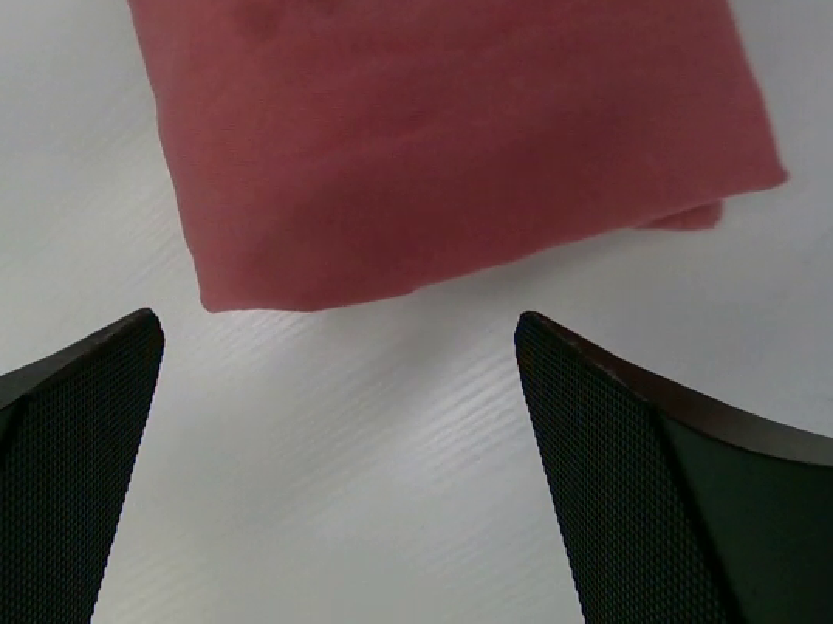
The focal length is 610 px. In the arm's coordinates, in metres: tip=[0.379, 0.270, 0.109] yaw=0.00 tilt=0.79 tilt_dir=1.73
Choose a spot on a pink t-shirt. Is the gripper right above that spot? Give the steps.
Pink t-shirt: pixel (421, 82)
Where the gripper would land: (364, 287)
Offset right in the image ≈ 0.018 m
Offset up in the image ≈ 0.068 m
Image right, in the arm's axes = (cos(yaw), sin(yaw)) = (cos(0.00), sin(0.00)) = (1.000, 0.000)
Image up, in the arm's axes = (-sin(yaw), cos(yaw)) = (0.000, 1.000)
Move = offset right * image right + offset up * image up = 0.018 * (1.000, 0.000) + 0.068 * (0.000, 1.000) = (0.018, 0.068) m
New position = tip + move = (0.379, 0.270) + (0.018, 0.068) = (0.397, 0.338) m
Length of the move = sqrt(0.018^2 + 0.068^2) = 0.070 m
Lined up (within 0.02 m)? 0.070 >= 0.02, so no
